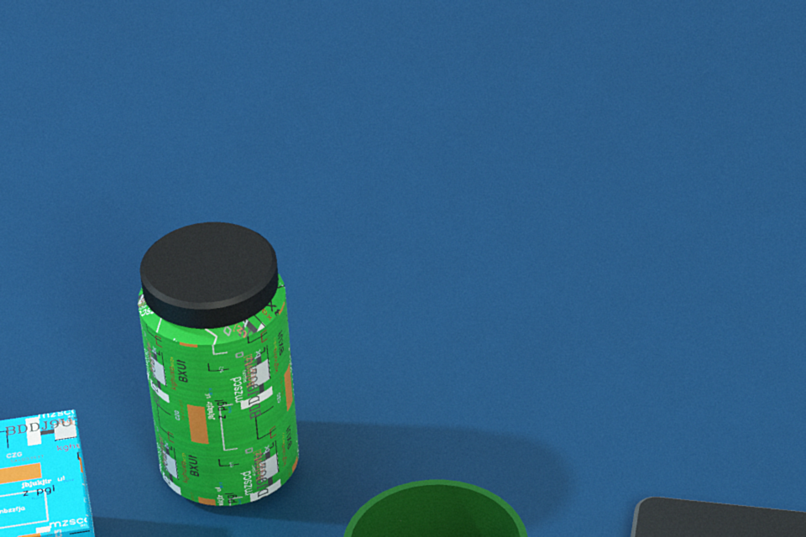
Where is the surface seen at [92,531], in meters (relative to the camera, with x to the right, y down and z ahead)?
(-0.138, 0.117, 1.080)

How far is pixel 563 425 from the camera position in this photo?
3.797 ft

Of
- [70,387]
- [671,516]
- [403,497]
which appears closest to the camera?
[403,497]

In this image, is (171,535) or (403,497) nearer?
(403,497)

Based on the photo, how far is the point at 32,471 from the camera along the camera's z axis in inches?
41.23

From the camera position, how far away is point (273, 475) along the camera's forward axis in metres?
1.115

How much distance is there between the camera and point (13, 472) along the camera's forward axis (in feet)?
3.436

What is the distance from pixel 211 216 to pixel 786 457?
34.2cm

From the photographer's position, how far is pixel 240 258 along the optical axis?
106.6 cm

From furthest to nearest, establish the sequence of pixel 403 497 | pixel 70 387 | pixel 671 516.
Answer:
pixel 70 387
pixel 671 516
pixel 403 497

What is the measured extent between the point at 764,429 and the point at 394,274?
214 millimetres

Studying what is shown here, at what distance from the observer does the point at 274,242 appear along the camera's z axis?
1274mm

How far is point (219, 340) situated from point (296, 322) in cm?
17.2

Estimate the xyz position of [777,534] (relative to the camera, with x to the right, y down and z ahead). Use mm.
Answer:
(168, 119, 1086)

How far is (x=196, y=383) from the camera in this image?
1068 millimetres

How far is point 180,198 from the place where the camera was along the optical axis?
1305 mm

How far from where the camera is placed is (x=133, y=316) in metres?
1.230

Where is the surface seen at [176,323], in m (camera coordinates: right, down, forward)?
(-0.098, 0.024, 1.052)

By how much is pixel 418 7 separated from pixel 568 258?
0.252 meters

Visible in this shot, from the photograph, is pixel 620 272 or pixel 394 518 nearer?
pixel 394 518

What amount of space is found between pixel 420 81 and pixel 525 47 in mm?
69
